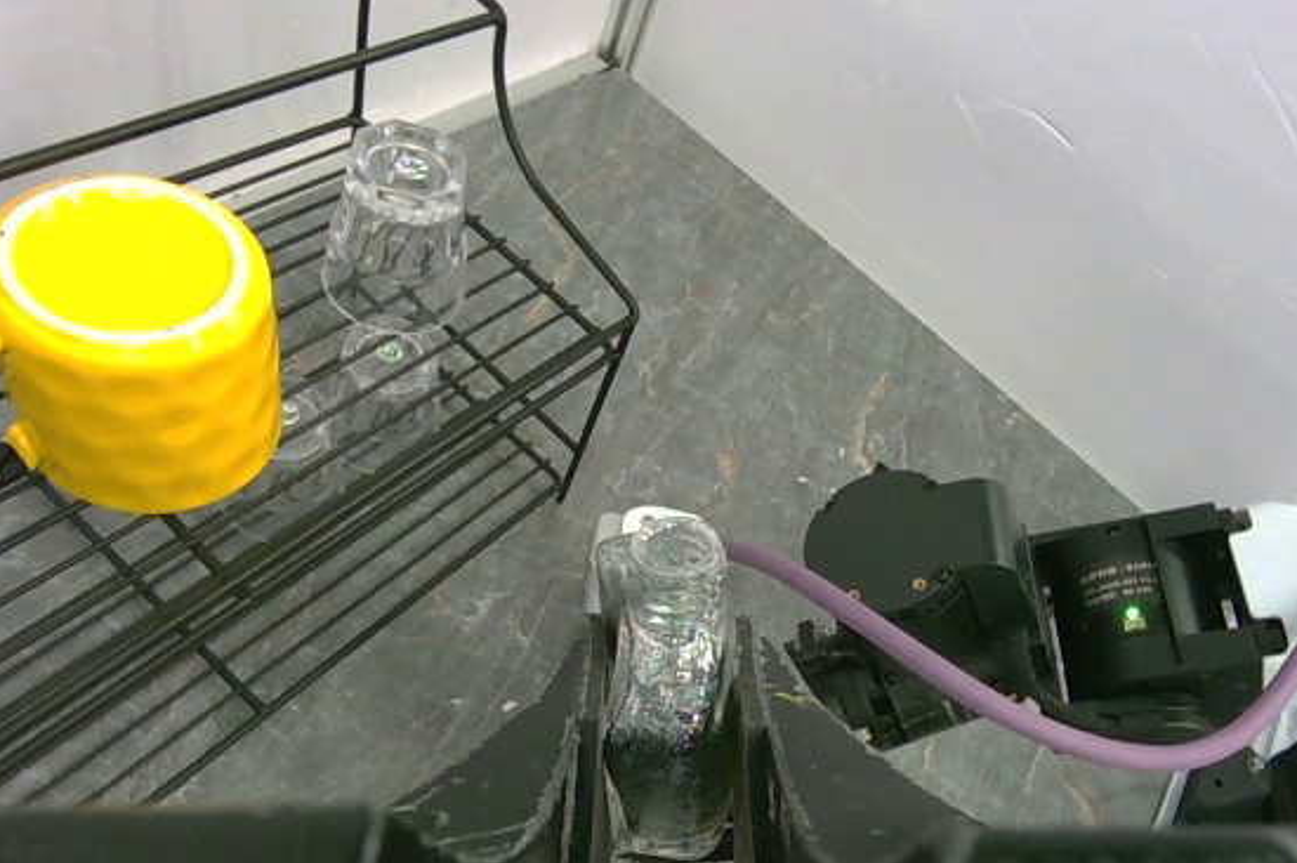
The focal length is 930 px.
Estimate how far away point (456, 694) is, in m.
0.487
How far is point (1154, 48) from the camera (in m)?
0.626
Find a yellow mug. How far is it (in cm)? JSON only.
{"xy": [123, 324], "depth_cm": 27.7}
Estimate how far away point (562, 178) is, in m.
0.722
